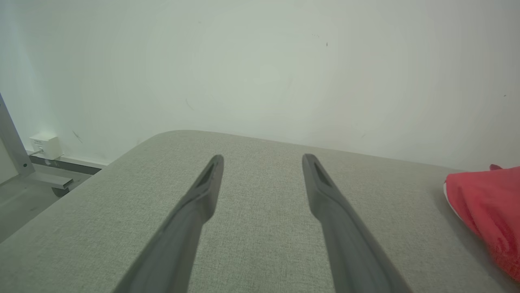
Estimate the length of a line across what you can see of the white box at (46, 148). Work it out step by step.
Physical size ≈ 11.1 cm
Opposite edges: (42, 133), (50, 159)
Apparent size = √((50 - 42)² + (159 - 133)²) = 27 px
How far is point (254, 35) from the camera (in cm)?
54.6
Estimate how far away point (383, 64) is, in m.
0.543
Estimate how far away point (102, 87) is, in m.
0.654
